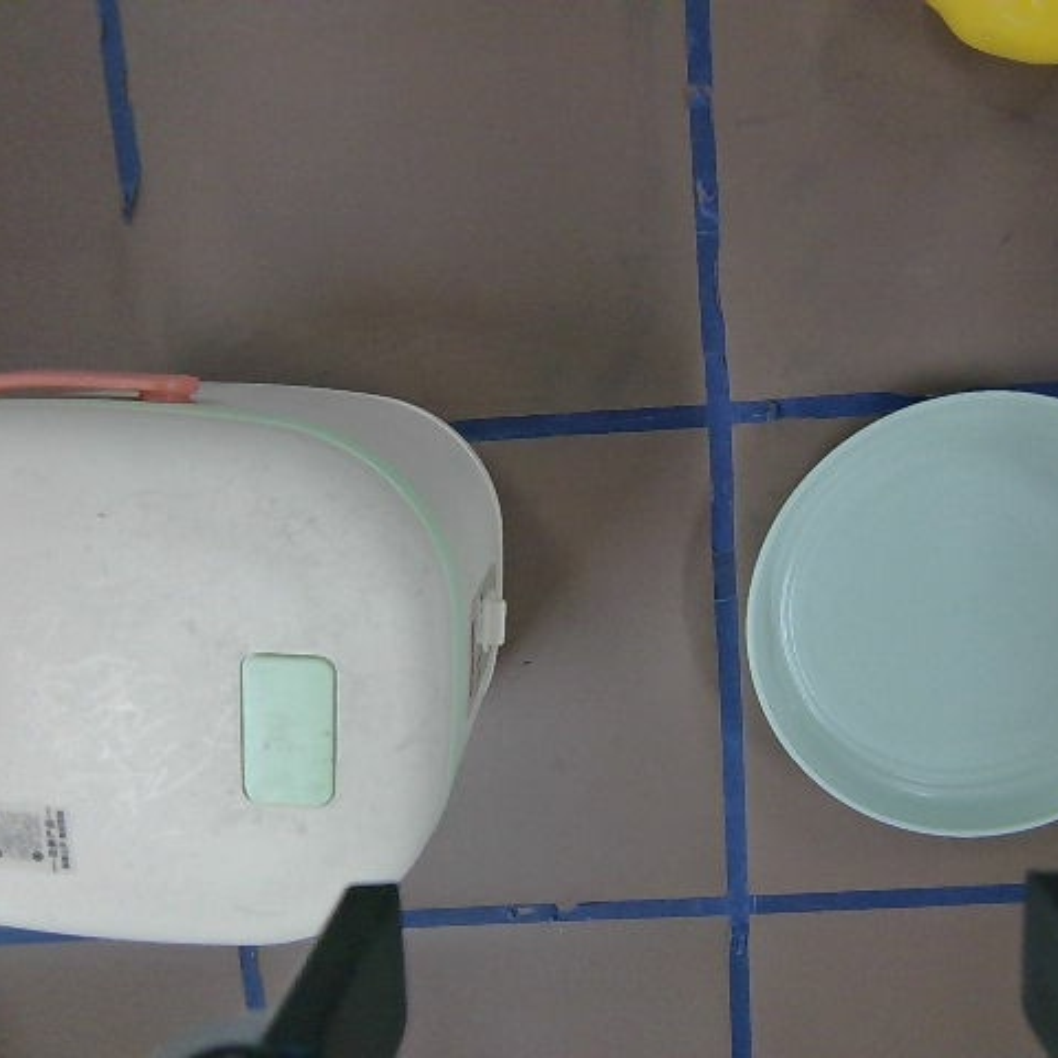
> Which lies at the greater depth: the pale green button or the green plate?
The green plate
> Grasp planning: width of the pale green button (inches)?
1.0 inches
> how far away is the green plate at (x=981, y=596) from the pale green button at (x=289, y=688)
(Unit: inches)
11.9 inches
